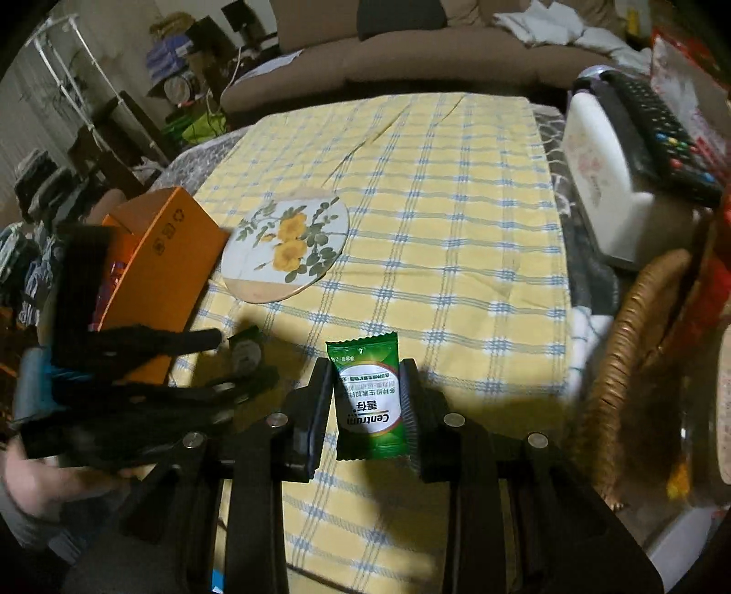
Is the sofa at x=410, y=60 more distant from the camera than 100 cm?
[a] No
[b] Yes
[a]
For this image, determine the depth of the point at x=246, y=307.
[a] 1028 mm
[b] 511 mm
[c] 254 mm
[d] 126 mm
[c]
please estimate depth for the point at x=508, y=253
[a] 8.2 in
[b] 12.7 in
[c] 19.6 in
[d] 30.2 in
[a]
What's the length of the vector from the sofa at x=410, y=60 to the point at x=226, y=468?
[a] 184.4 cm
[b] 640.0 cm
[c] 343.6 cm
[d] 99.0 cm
[d]
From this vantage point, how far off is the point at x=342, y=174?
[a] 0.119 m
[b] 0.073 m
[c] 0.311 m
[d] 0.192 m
[c]
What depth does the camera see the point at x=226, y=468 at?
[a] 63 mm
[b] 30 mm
[a]
